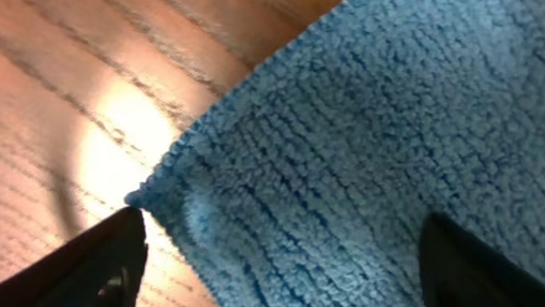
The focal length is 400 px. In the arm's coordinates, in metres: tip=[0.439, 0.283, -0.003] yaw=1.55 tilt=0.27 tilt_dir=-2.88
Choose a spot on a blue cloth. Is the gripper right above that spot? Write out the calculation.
Blue cloth: at (471, 98)
Going straight down, the gripper lands at: (283, 228)
Gap right in the picture ≈ 0.043 m
Gap up in the picture ≈ 0.035 m
Picture right, in the arm's axes = (cos(yaw), sin(yaw)) = (cos(1.55), sin(1.55)) = (0.021, 1.000)
Picture up, in the arm's axes = (-sin(yaw), cos(yaw)) = (-1.000, 0.021)
Move = gap right × picture right + gap up × picture up = 0.043 × (0.021, 1.000) + 0.035 × (-1.000, 0.021) = (-0.034, 0.044) m
New position = tip + move = (0.439, 0.283) + (-0.034, 0.044) = (0.405, 0.327) m
Length of the move = √((-0.034)² + 0.044²) = 0.056 m
Lined up (within 0.02 m)? 0.056 ≥ 0.02, so no
